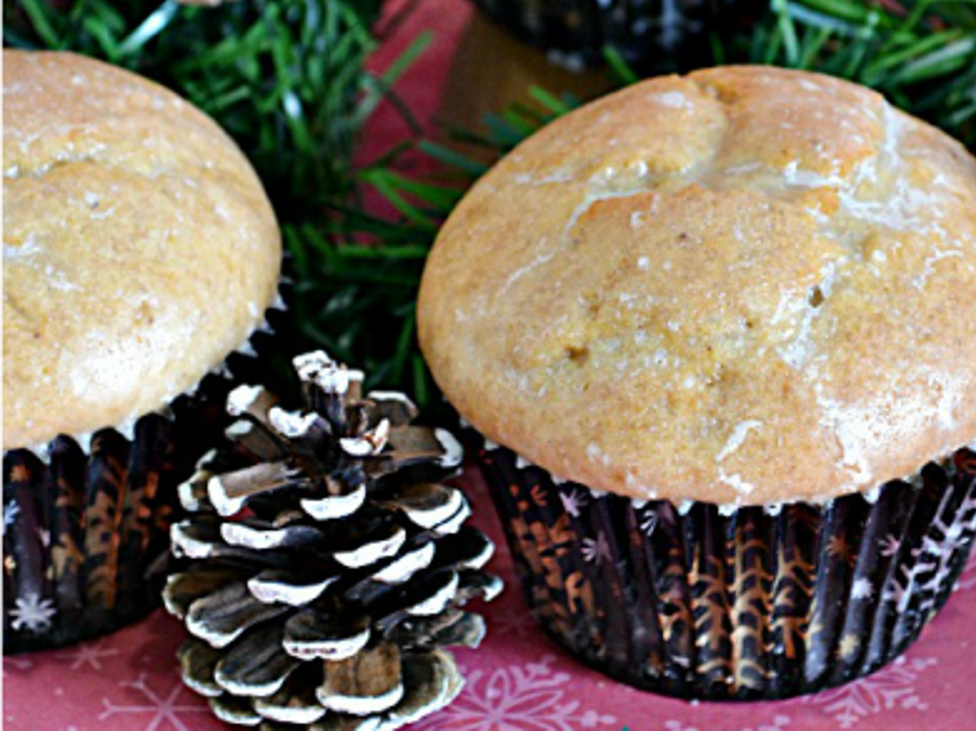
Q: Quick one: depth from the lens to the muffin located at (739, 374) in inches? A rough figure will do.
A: approximately 11 in
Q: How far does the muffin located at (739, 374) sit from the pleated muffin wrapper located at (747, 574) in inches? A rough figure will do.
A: approximately 1 in
